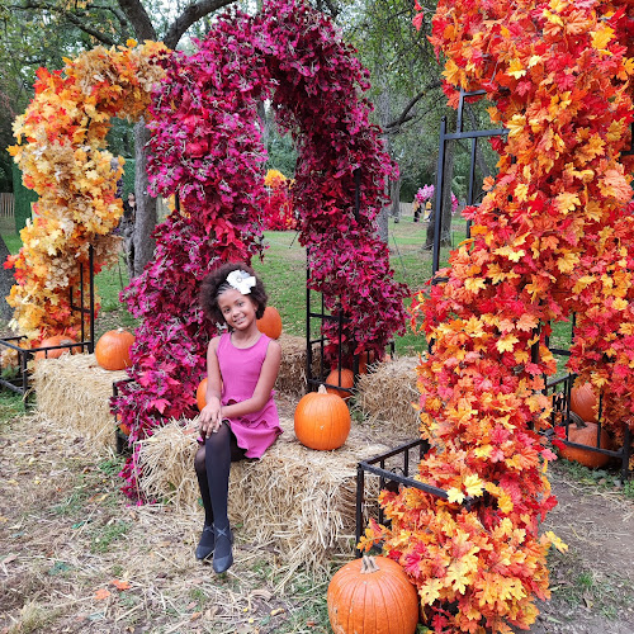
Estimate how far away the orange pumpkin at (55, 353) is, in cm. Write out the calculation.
Endpoints: (35, 353), (76, 342)
True size: about 40.1 cm
Size in the image = sqrt((76 - 35)^2 + (353 - 342)^2) = 42 px
Focal length: about 560 px
Distance from the camera = focal length * true size / size in the image = 560 * 40.1 / 42 = 534.7 cm
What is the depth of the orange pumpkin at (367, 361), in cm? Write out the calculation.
Endpoints: (365, 351), (365, 374)
True size: about 20.4 cm
Size in the image = 374 - 351 = 23 px
Distance from the camera = focal length * true size / size in the image = 560 * 20.4 / 23 = 496.7 cm
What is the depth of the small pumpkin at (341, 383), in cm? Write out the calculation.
Endpoints: (342, 368), (342, 398)
True size: about 26.8 cm
Size in the image = 398 - 368 = 30 px
Distance from the camera = focal length * true size / size in the image = 560 * 26.8 / 30 = 500.3 cm
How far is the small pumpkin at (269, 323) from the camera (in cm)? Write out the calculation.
Endpoints: (271, 306), (271, 338)
True size: about 31.6 cm
Size in the image = 338 - 306 = 32 px
Distance from the camera = focal length * true size / size in the image = 560 * 31.6 / 32 = 553.0 cm
